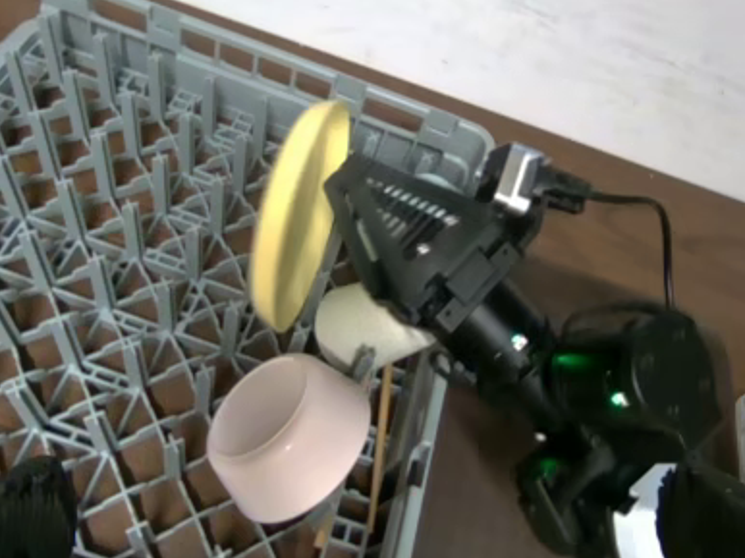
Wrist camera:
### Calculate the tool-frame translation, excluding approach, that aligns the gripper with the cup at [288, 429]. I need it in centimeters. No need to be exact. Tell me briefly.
You'd move 4 centimeters to the left and 19 centimeters down.

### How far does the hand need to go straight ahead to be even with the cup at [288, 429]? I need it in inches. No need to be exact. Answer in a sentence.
The axial distance from the jaws to the cup at [288, 429] is 9 inches.

